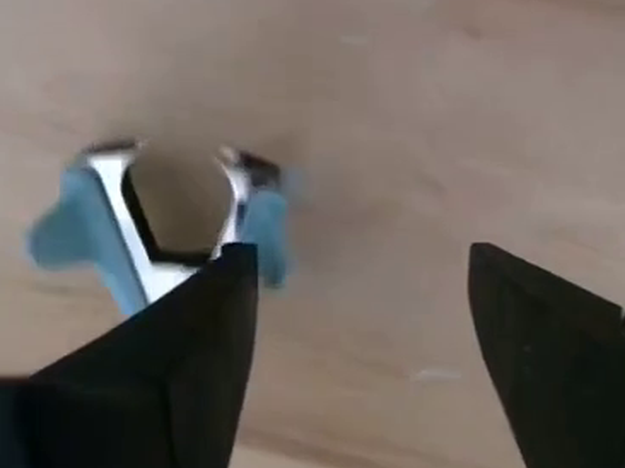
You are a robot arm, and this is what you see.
[request] Horizontal alignment with the light-blue stapler remover @ x=120, y=226 requires moving which way, left or right?
[reply] left
[request] how far away is the light-blue stapler remover @ x=120, y=226 from the camera in this shot
(Unit: centimeters)
[reply] approx. 12.1 centimetres
[request] Please tell me how far I should go up or down in the gripper's frame to center on the light-blue stapler remover @ x=120, y=226. (Unit: centimeters)
[reply] 0.4 centimetres up
